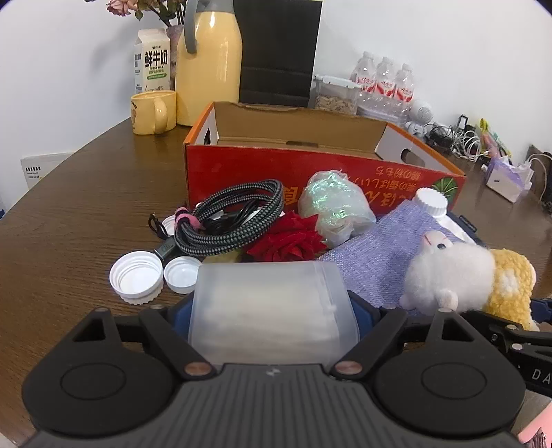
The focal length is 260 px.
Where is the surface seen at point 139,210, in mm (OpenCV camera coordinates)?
(-142, -21, 244)

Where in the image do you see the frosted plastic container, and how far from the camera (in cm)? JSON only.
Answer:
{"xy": [273, 303], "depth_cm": 11.8}

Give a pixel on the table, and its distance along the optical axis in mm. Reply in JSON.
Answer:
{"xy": [86, 207], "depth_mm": 239}

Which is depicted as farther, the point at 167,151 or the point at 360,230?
the point at 167,151

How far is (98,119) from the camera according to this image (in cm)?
67.3

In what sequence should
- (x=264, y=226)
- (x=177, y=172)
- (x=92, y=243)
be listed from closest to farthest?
(x=264, y=226) → (x=92, y=243) → (x=177, y=172)

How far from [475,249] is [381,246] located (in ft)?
0.282

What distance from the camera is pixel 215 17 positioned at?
14.03 inches

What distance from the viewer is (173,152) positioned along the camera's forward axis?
1.221 feet

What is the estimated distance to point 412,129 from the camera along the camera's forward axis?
670mm

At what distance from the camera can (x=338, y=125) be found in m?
0.425

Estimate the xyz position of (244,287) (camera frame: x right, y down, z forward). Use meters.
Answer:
(-0.015, 0.029, 0.125)

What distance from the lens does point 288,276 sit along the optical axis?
0.433 feet

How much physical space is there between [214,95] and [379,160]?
0.369 meters

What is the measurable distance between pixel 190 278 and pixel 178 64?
45.4 centimetres

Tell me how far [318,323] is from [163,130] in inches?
17.22

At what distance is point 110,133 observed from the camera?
1.464 ft

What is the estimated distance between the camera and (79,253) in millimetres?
185

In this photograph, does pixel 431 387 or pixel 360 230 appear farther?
pixel 360 230
